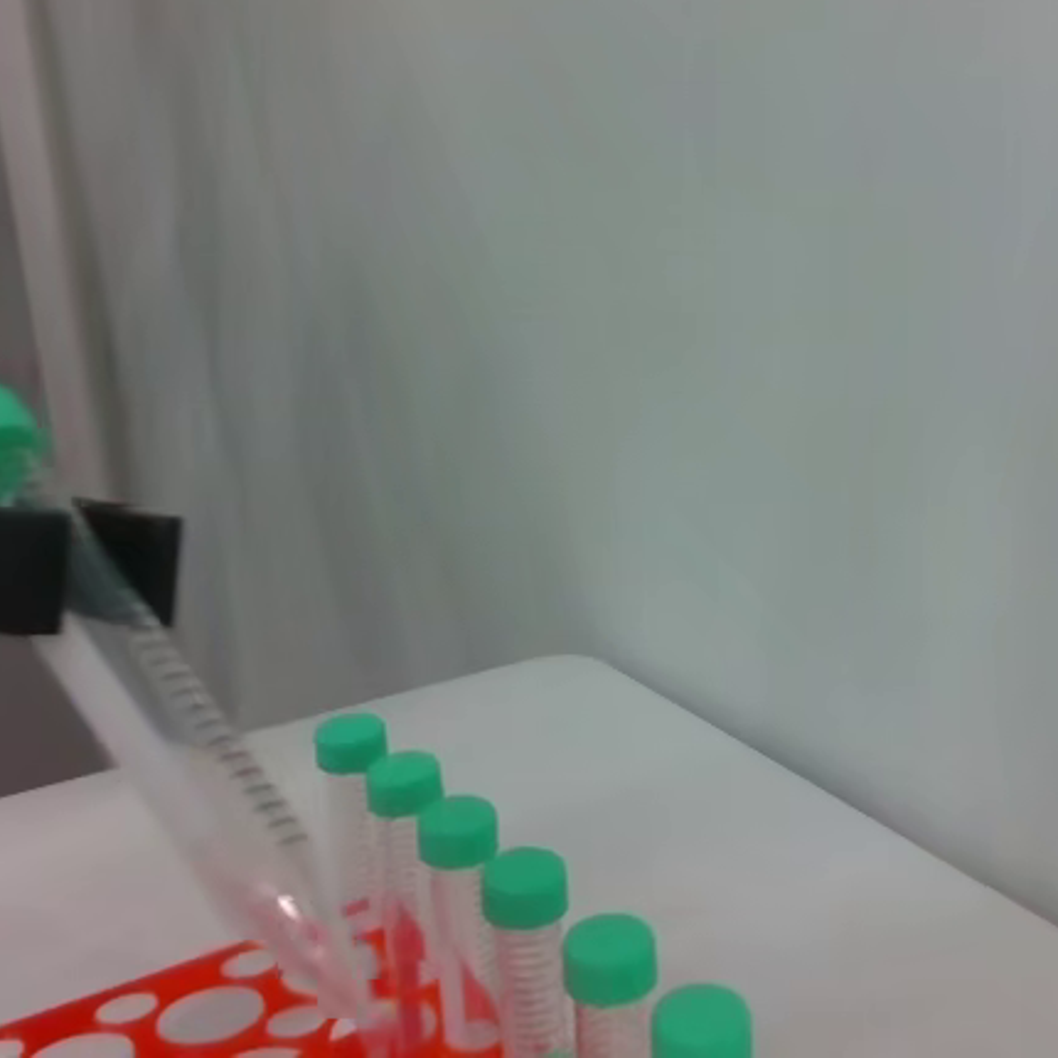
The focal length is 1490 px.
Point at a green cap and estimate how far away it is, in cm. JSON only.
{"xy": [608, 948], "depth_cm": 32.0}
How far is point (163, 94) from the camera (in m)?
1.113
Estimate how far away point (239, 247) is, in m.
1.039
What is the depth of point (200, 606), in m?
1.258
